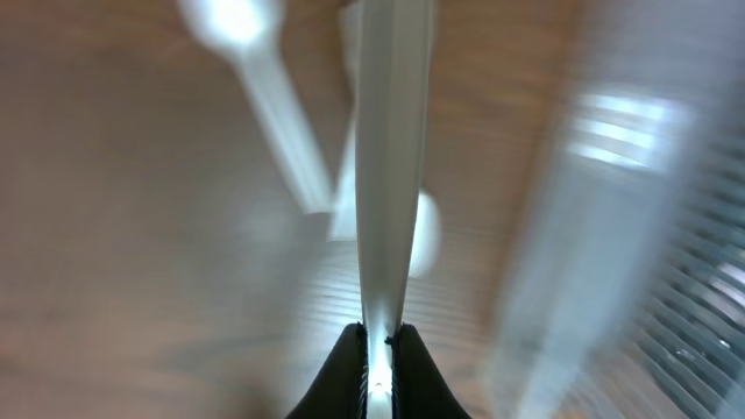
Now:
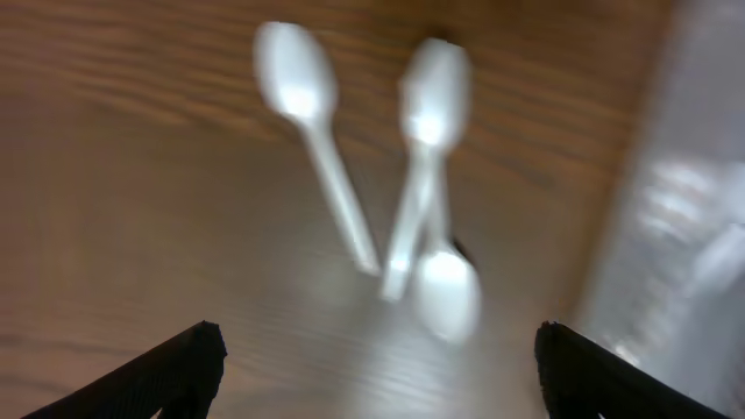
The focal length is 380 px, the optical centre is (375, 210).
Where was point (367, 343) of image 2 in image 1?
[313, 282]
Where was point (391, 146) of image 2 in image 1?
[328, 81]
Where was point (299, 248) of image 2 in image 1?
[239, 191]
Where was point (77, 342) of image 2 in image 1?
out of view
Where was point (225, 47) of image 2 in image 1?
out of view
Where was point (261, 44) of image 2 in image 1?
out of view
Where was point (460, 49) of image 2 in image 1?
out of view
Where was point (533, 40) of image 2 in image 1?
out of view
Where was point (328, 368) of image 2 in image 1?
[277, 309]
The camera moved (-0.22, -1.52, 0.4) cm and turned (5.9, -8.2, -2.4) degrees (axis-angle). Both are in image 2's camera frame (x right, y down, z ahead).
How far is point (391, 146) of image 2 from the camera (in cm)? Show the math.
In image 1: (328, 81)
Lens distortion: small
Without the rotation = (328, 81) rotated by (-5.9, 8.2, 2.4) degrees = (388, 123)
Parallax in y = 123 - 146 = -23 px
Pixels from centre = 123 - 210 = -87 px
Depth = (focal length × move down - pixels from centre × move ahead) / parallax = (380 × (-1.52) - (-87) × 0.4) / (-23) = (-577.6 - (-34.8)) / (-23) = -542.8 / (-23) = 23.6 cm
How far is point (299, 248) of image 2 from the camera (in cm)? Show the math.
In image 1: (239, 191)
Lens distortion: small
Without the rotation = (239, 191) rotated by (-5.9, 8.2, 2.4) degrees = (298, 226)
Parallax in y = 226 - 248 = -22 px
Pixels from centre = 226 - 210 = 16 px
Depth = (focal length × move down - pixels from centre × move ahead) / parallax = (380 × (-1.52) - 16 × 0.4) / (-22) = (-577.6 - 6.4) / (-22) = -584 / (-22) = 26.5 cm
